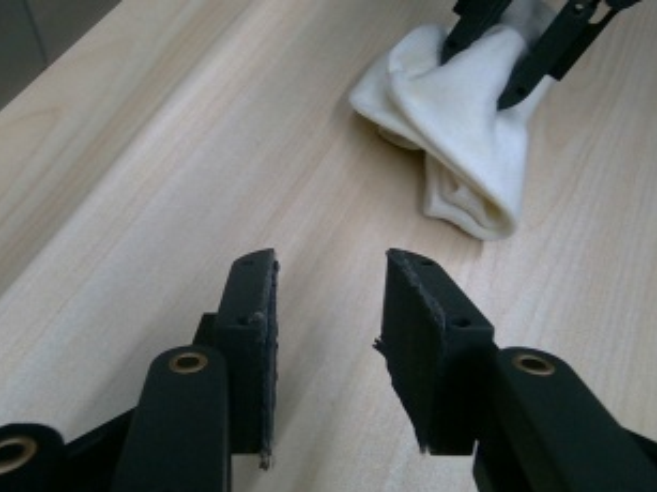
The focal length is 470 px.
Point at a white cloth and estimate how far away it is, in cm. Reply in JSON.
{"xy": [429, 101], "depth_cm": 15.3}
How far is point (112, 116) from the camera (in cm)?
16.4
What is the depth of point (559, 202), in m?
0.18
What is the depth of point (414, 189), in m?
0.17
